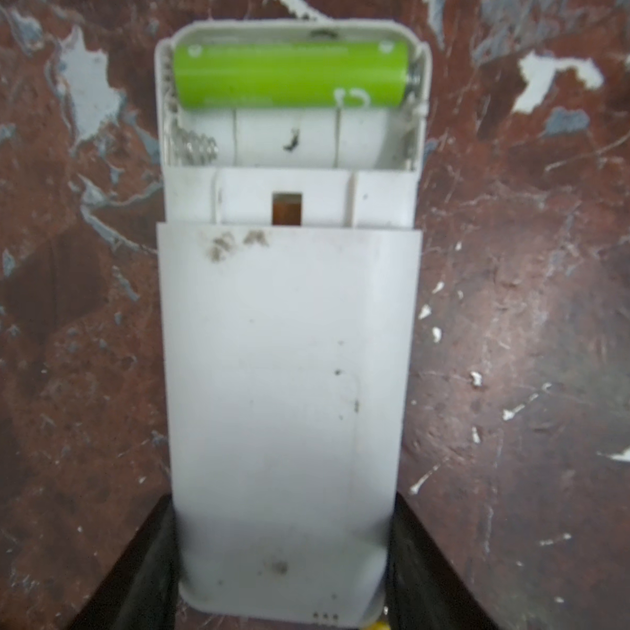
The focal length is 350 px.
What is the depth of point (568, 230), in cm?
7.9
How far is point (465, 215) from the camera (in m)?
0.081
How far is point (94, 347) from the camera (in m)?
0.096
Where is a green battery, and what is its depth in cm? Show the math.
Pixel: (294, 73)
Edges: (174, 75), (416, 73)
Apparent span = sqrt((416 - 174)^2 + (75 - 73)^2) = 242 px
Real span ≈ 4.6 cm
Depth = focal length * real span / apparent span = 350 * 4.6 / 242 = 6.7 cm
